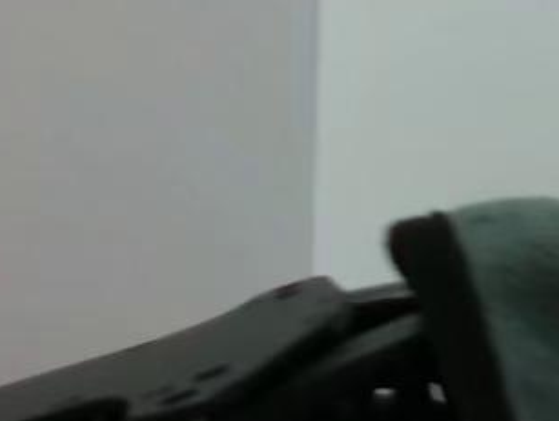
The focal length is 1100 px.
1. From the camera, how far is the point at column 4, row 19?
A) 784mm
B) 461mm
A
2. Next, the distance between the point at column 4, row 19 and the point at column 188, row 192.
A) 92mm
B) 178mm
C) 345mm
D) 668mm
B
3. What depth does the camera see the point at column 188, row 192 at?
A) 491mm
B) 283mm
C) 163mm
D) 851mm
D
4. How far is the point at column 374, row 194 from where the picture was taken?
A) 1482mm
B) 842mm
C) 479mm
B
